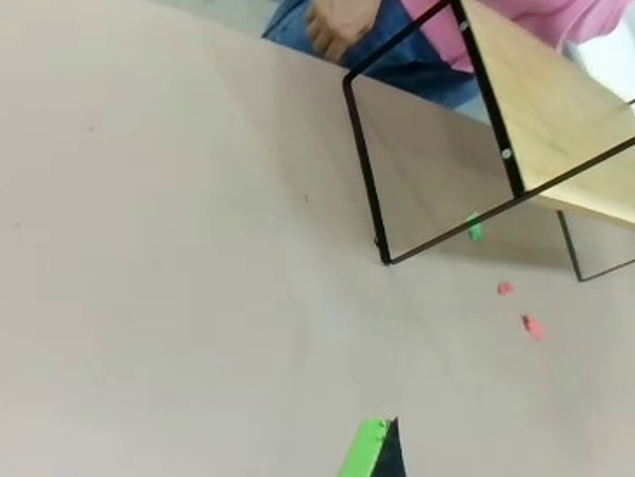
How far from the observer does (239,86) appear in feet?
2.08

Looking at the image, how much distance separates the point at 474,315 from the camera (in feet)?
2.30

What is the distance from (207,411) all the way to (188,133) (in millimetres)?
254

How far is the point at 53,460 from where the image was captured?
36.3 centimetres

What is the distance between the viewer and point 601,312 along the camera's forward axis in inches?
35.63

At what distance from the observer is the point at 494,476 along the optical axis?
61.0 cm

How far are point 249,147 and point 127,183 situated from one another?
14.3 centimetres

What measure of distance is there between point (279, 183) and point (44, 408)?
32.1cm

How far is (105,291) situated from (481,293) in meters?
0.45

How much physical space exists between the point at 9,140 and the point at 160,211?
142mm

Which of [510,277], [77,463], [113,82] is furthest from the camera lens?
[510,277]

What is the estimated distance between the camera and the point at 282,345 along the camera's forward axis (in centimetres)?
54.1

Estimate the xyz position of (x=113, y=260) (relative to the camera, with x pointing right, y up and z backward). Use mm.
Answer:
(-160, -16, -476)

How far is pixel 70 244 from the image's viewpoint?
45.2 cm

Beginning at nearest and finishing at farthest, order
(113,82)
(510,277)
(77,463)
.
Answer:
(77,463) < (113,82) < (510,277)

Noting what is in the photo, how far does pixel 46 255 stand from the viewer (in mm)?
430

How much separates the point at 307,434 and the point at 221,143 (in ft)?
0.92

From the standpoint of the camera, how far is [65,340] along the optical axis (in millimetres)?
413

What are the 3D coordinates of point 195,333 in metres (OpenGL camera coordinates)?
(-0.098, -0.076, -0.495)

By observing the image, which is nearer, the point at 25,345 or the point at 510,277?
the point at 25,345

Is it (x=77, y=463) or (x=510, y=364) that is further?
(x=510, y=364)

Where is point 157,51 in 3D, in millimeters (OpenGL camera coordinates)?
(-155, 184, -583)
